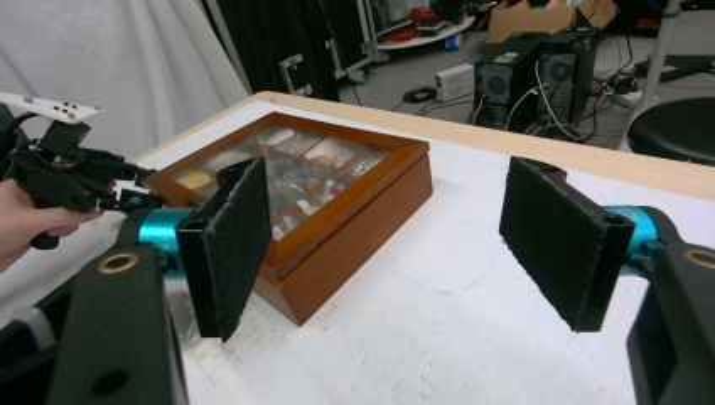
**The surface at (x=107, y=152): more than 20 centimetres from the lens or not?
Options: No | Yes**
Yes

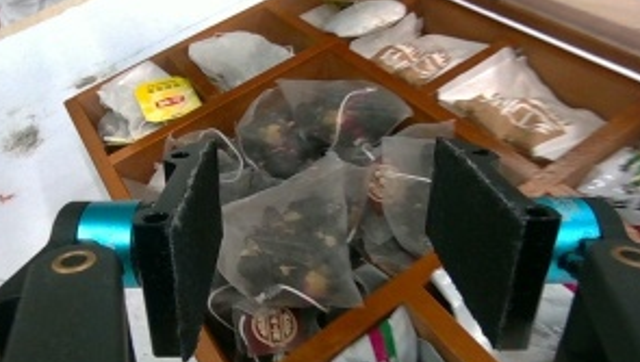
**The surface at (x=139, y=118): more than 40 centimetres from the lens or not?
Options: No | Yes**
No

